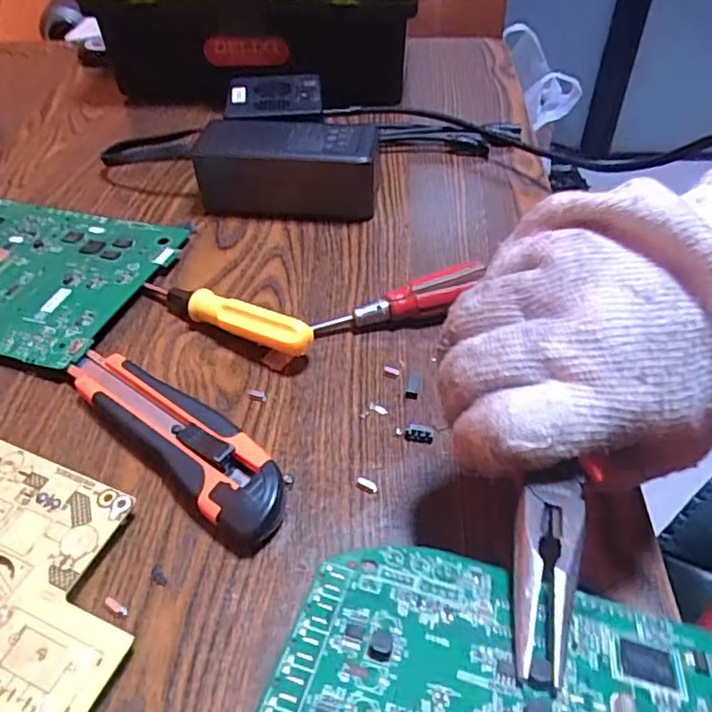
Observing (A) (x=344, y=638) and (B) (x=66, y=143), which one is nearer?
(A) (x=344, y=638)

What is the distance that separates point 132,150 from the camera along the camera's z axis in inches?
18.28

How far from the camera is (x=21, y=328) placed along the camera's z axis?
1.187ft

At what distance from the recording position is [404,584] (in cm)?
17.4

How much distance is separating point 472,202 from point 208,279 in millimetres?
204

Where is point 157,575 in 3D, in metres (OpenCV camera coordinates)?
(-0.086, 0.095, 0.266)

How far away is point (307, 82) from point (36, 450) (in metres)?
0.35

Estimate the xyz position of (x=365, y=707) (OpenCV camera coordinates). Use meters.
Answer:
(0.002, 0.081, 0.141)

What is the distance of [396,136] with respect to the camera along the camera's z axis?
512 millimetres

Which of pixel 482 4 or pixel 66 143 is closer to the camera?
pixel 66 143

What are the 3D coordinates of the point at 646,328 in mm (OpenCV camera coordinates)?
(89, -8, 187)

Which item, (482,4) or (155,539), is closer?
(155,539)

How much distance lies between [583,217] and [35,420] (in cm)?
28.5

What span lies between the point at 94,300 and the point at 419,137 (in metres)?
0.29

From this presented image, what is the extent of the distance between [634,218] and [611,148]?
1.82 m

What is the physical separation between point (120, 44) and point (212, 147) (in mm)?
229

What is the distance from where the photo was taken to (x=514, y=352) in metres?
0.20

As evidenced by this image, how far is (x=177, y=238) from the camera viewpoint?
42.2 cm

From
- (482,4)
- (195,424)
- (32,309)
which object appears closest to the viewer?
(195,424)

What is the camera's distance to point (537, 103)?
1.38 meters

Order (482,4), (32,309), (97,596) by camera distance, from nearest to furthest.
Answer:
1. (97,596)
2. (32,309)
3. (482,4)

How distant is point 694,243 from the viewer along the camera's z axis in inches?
7.45

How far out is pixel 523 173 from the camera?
1.595 feet
